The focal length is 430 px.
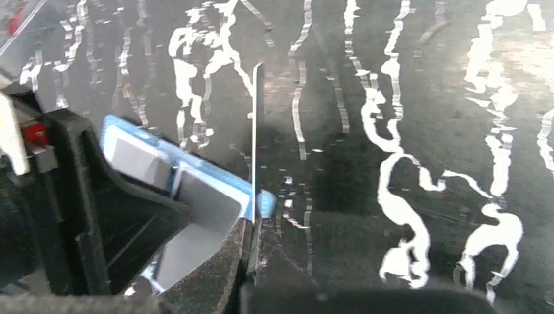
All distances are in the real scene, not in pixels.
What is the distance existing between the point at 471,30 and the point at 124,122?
243 mm

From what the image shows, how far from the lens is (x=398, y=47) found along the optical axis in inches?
8.33

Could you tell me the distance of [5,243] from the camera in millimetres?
169

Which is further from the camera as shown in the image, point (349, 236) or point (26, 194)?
point (349, 236)

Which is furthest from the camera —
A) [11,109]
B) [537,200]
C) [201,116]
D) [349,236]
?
[201,116]

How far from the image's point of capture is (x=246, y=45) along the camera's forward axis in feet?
0.857

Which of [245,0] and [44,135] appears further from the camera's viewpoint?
[245,0]

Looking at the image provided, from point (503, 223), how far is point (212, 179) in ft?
0.550

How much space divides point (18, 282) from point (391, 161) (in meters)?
0.185

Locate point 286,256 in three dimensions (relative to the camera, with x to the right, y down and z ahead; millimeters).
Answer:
(6, 58, 249)

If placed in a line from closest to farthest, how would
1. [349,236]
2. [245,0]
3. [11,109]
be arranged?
[11,109] → [349,236] → [245,0]

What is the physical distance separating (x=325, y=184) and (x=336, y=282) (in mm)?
55

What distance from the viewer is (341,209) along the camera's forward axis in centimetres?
23.0

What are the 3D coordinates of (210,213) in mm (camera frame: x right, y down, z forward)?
(-43, 37, 278)

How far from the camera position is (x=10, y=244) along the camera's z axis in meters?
0.170

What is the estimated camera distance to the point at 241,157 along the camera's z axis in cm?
26.6

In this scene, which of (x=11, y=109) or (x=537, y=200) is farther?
(x=537, y=200)

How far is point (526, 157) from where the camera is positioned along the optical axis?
182 mm

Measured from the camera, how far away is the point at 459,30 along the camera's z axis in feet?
0.644

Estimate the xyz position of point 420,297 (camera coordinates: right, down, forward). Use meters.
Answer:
(0.011, 0.011, 0.033)

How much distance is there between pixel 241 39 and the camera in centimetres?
26.4

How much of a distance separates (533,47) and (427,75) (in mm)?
44

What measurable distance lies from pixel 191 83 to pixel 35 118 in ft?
0.421
